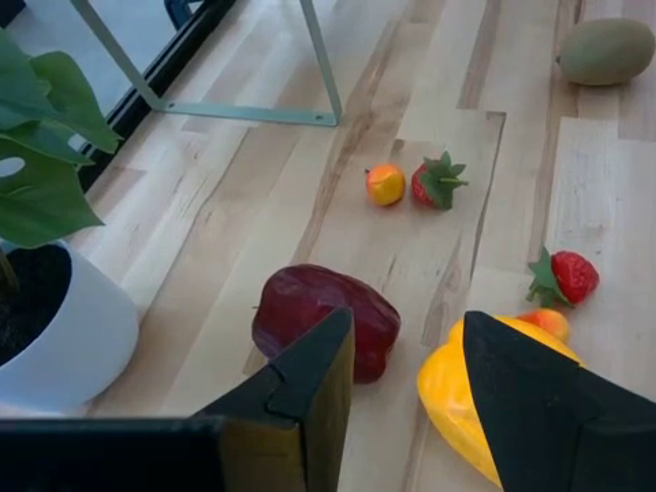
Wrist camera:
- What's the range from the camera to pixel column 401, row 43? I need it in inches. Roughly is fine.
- Roughly 18 inches from the viewpoint.
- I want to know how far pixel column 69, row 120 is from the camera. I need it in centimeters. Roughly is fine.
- About 22 centimeters.
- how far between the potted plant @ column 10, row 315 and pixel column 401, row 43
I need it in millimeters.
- Close to 401 millimeters.
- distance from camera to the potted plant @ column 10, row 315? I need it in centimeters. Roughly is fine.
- 26 centimeters or so.
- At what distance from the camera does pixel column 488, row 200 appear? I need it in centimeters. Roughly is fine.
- 32 centimeters or so.
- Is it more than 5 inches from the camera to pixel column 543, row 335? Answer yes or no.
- Yes.
